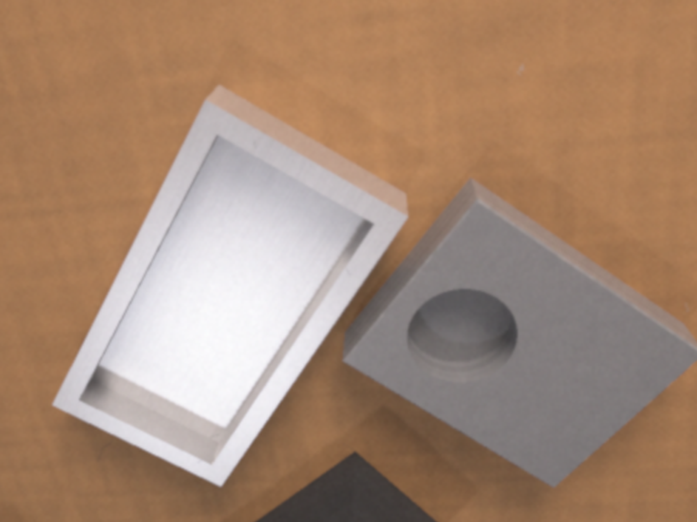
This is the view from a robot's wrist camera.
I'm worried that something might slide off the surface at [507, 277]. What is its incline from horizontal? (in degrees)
0
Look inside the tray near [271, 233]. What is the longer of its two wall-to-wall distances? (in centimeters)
7
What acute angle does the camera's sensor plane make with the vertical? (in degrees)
65
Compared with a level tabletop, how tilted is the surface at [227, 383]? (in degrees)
0
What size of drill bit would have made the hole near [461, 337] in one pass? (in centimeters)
2
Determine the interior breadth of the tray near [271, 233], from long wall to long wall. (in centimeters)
4
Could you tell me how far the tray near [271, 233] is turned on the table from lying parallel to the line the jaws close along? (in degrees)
60
